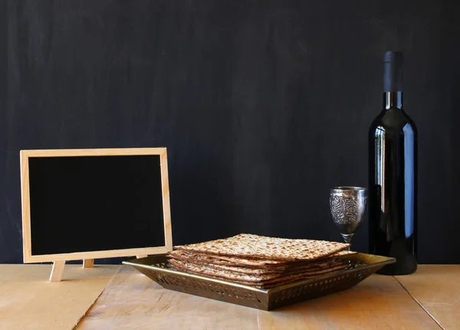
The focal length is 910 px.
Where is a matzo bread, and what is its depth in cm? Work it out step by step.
Position in the image: (246, 260)
Edge pixels: (166, 256), (356, 253)
Apparent span = √((356 - 166)² + (256 - 253)²) = 190 px
Physical span ≈ 24.6 cm
Distance from the camera = focal length × physical span / apparent span = 910 × 24.6 / 190 = 117.8 cm
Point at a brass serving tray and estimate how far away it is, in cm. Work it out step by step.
Position in the image: (258, 295)
Edge pixels: (123, 263), (394, 260)
Apparent span = √((394 - 123)² + (263 - 260)²) = 271 px
Physical span ≈ 35.6 cm
Distance from the camera = focal length × physical span / apparent span = 910 × 35.6 / 271 = 119.5 cm
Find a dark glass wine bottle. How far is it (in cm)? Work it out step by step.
Position in the image: (392, 175)
Edge pixels: (391, 51), (394, 273)
Apparent span = √((394 - 391)² + (273 - 51)²) = 222 px
Physical span ≈ 32.4 cm
Distance from the camera = focal length × physical span / apparent span = 910 × 32.4 / 222 = 132.8 cm
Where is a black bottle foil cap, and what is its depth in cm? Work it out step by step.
Position in the image: (392, 71)
Edge pixels: (392, 91), (393, 51)
Apparent span = √((393 - 392)² + (91 - 51)²) = 40 px
Physical span ≈ 5.8 cm
Distance from the camera = focal length × physical span / apparent span = 910 × 5.8 / 40 = 131.9 cm
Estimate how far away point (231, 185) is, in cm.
145.6
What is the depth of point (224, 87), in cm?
145.0
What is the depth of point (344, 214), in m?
1.32
